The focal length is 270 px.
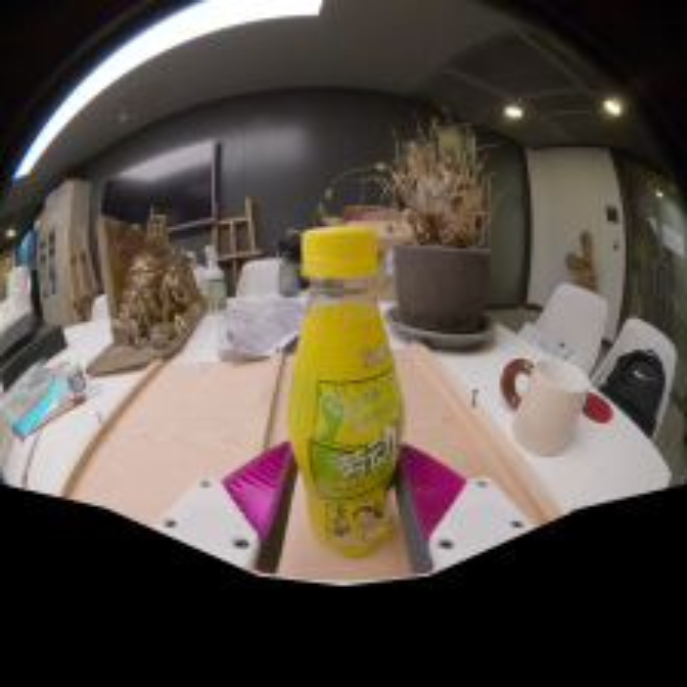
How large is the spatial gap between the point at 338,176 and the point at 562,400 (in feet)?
8.657

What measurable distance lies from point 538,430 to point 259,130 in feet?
9.609

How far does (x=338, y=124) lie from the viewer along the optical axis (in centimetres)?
200.7

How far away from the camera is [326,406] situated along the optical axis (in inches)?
4.29

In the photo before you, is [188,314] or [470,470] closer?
[470,470]

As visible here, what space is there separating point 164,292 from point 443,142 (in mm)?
3225

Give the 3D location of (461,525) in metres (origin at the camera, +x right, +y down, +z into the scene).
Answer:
(0.041, 0.064, 0.070)

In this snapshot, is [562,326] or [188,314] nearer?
[188,314]

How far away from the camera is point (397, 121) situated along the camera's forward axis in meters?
2.066

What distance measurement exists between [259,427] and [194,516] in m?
0.237

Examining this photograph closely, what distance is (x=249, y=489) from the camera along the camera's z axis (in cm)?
10.1

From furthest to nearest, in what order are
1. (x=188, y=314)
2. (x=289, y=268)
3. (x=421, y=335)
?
(x=289, y=268), (x=188, y=314), (x=421, y=335)

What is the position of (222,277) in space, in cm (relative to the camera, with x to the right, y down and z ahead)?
(-39.8, -21.3, 79.7)

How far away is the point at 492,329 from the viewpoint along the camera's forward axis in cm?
51.6

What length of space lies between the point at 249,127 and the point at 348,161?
108.0 cm

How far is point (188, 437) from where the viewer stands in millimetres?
296

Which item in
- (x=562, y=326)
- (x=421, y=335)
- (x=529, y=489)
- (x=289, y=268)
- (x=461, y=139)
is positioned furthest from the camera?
(x=461, y=139)

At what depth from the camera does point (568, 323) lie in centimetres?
100.2

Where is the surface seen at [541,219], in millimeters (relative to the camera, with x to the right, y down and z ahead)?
(2913, -1820, 2801)

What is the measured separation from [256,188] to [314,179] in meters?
0.560

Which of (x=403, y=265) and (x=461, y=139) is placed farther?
(x=461, y=139)

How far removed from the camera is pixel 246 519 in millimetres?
76

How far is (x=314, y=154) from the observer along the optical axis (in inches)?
82.87
